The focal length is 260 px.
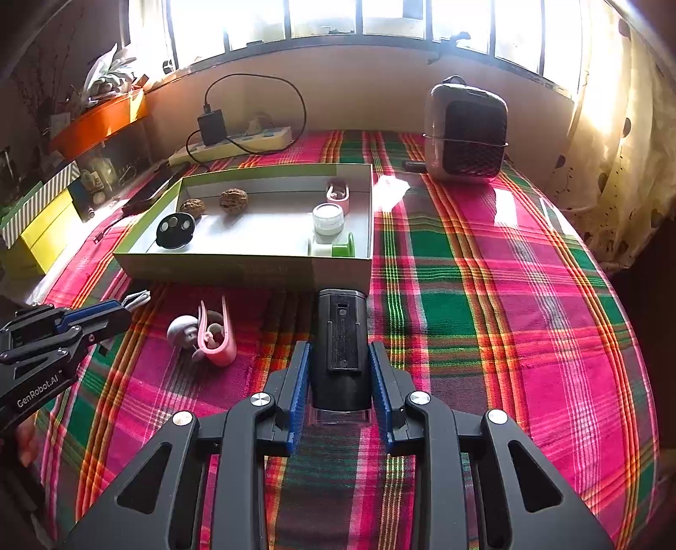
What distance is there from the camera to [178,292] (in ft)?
0.63

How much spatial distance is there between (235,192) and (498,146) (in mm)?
321

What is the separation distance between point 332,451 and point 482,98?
367mm

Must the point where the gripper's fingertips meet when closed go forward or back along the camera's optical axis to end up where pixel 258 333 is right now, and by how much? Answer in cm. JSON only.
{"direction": "forward", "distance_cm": 3.6}

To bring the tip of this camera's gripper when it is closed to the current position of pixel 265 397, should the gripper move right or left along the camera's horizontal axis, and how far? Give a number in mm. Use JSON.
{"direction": "left", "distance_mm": 25}

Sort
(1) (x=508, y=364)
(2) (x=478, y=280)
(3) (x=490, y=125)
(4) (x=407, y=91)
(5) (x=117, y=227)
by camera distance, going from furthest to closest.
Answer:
1. (4) (x=407, y=91)
2. (5) (x=117, y=227)
3. (3) (x=490, y=125)
4. (2) (x=478, y=280)
5. (1) (x=508, y=364)

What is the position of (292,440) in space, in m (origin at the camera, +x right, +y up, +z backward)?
(-0.013, -0.046, -0.066)

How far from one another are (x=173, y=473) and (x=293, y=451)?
0.119 ft

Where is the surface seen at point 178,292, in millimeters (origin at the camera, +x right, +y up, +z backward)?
(-134, -7, -192)

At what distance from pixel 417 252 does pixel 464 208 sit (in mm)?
107

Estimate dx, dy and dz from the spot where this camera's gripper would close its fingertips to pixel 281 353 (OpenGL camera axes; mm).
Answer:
(-35, -7, -26)

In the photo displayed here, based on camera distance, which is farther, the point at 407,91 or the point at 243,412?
the point at 407,91

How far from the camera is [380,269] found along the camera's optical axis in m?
0.20

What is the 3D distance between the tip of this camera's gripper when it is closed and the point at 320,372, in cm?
2.5

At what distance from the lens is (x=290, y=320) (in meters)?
0.17

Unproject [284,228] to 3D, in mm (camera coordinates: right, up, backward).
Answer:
(-49, 52, -238)

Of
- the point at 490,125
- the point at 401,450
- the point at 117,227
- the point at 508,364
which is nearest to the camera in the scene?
the point at 401,450

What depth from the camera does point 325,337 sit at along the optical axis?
114 mm

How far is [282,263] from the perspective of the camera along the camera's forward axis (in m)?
0.17

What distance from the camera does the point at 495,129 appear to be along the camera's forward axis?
0.23 meters

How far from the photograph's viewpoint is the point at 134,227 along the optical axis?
20.7 centimetres

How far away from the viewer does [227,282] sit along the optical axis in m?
0.19

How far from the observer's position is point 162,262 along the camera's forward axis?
179 mm

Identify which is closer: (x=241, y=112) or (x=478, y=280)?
(x=478, y=280)

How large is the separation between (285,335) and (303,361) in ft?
0.20

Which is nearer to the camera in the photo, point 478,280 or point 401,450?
point 401,450

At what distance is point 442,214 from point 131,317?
29.6 centimetres
